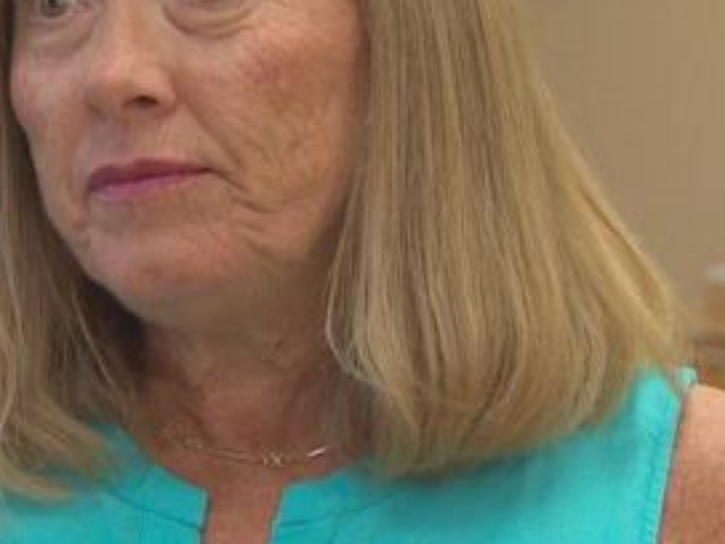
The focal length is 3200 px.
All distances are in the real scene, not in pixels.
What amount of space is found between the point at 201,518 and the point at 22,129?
0.21 metres

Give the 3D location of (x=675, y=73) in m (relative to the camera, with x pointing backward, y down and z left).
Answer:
(-7.94, -0.49, -0.77)

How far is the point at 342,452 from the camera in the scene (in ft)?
5.04

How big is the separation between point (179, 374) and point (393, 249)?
147 mm

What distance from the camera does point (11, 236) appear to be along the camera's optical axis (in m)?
1.57

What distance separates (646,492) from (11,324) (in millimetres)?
322

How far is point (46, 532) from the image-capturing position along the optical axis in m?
1.52

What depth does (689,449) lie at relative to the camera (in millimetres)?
1502

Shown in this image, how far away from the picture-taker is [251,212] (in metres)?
1.47

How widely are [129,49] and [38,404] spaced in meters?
0.19

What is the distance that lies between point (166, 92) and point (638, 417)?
0.27m

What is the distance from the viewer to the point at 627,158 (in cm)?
807

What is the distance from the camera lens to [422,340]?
58.4 inches

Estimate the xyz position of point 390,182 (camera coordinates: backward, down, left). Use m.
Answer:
(-1.48, -0.04, -0.01)

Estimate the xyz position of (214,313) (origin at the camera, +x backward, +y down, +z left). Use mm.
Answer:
(-1511, 20, 70)

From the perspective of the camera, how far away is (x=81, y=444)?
1.53m

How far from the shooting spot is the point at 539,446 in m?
1.50
